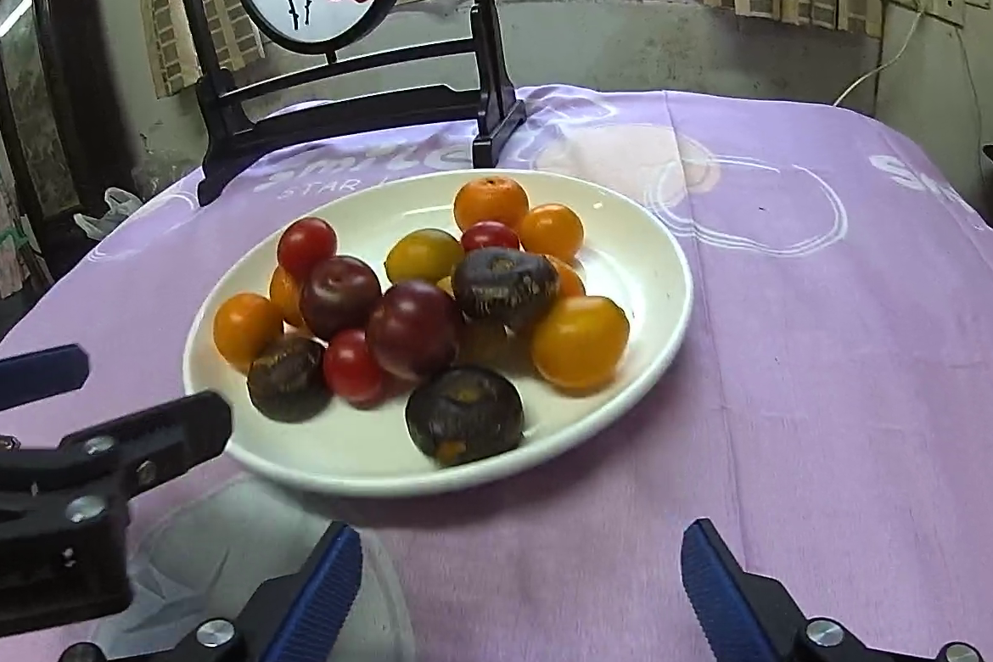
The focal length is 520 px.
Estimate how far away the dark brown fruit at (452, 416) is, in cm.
18.8
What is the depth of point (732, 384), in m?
0.217
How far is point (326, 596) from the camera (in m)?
0.092
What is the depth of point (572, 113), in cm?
48.8
